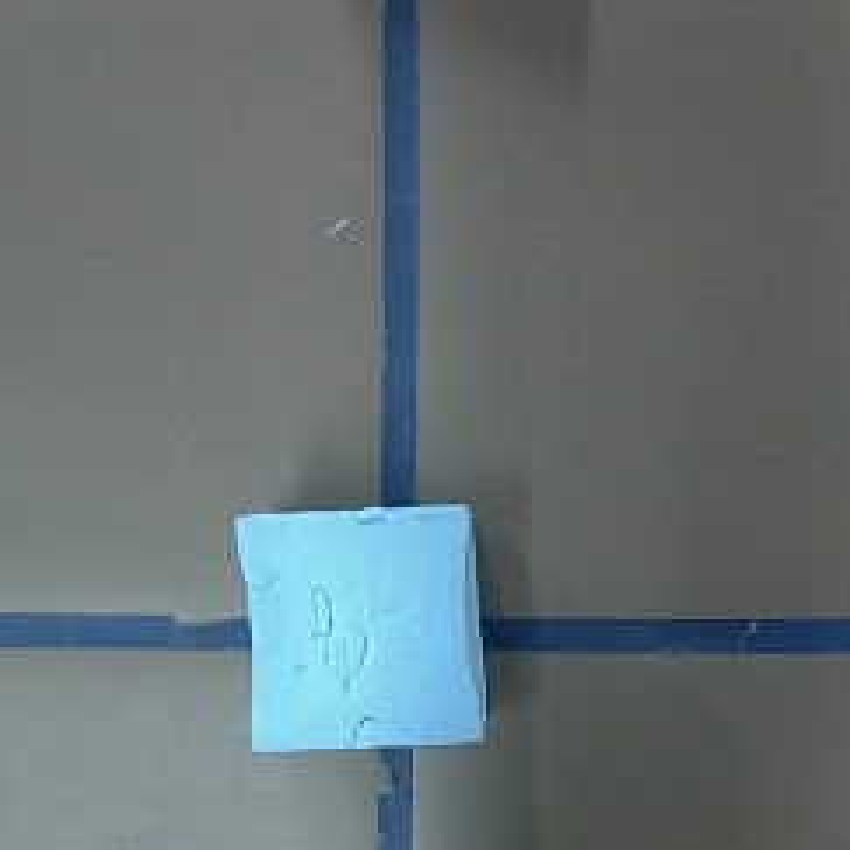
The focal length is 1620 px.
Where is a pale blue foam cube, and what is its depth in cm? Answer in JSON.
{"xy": [362, 596], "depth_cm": 40.1}
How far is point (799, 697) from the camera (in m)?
0.460
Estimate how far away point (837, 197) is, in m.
0.449
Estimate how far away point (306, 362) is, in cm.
45.6
